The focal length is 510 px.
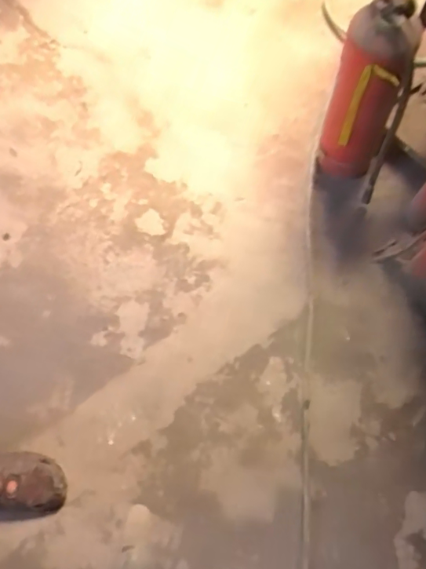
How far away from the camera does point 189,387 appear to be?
1104mm

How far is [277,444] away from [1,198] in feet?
2.871

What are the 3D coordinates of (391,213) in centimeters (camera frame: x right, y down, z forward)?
(41.5, -16.5, 119.1)

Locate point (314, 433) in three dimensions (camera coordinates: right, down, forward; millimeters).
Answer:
(212, 310, 1068)

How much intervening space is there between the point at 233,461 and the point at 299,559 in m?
0.218

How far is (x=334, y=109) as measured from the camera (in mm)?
1108

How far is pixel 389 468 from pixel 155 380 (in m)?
0.522

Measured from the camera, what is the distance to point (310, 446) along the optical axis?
105.8cm

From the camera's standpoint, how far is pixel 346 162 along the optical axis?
117.2 cm

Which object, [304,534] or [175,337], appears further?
[175,337]

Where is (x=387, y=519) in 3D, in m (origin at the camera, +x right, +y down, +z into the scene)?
(0.350, 0.471, 1.030)

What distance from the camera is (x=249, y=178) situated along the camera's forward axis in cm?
126.9

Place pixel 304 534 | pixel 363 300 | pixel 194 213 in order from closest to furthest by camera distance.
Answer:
pixel 304 534 → pixel 363 300 → pixel 194 213

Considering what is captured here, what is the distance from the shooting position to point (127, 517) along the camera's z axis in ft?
3.337

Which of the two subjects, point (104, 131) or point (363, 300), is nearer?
point (363, 300)

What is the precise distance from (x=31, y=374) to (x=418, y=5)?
103.2cm

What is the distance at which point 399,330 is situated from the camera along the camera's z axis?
111.2cm

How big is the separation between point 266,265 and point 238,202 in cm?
16.7

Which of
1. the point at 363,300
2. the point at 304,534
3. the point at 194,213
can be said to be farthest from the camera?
the point at 194,213

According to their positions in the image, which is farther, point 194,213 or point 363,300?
point 194,213

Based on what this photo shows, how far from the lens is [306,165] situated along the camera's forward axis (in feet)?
4.081

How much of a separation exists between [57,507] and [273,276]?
0.666m

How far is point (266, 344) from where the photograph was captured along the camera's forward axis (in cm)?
114.3
